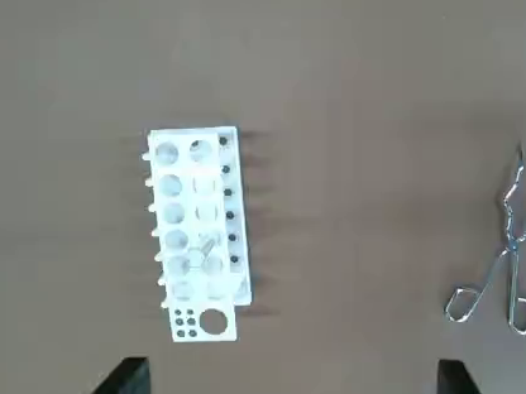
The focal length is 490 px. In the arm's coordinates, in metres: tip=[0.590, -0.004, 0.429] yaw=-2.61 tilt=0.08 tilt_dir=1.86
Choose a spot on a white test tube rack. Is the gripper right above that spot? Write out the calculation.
White test tube rack: pixel (197, 232)
Spot straight below the gripper: (329, 175)
Offset right in the picture ≈ -0.133 m
Offset up in the picture ≈ -0.046 m
Picture right, in the arm's axes = (cos(yaw), sin(yaw)) = (cos(-2.61), sin(-2.61)) = (-0.862, -0.507)
Picture up, in the arm's axes = (-sin(yaw), cos(yaw)) = (0.507, -0.862)
Move = offset right · picture right + offset up · picture up = -0.133 · (-0.862, -0.507) + (-0.046) · (0.507, -0.862) = (0.091, 0.107) m
New position = tip + move = (0.590, -0.004) + (0.091, 0.107) = (0.681, 0.103) m
Length of the move = √(0.091² + 0.107²) = 0.140 m
Lined up (within 0.02 m)? 0.140 ≥ 0.02, so no
